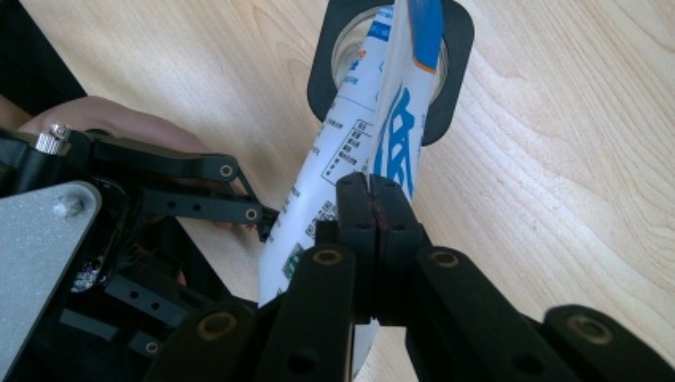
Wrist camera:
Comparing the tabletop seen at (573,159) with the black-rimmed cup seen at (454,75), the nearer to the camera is the black-rimmed cup.
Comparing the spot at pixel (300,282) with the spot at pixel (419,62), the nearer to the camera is the spot at pixel (300,282).
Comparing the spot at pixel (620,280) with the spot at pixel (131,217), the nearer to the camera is the spot at pixel (131,217).
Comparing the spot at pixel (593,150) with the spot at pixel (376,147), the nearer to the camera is the spot at pixel (376,147).
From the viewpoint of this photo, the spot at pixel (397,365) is 26.1cm away.
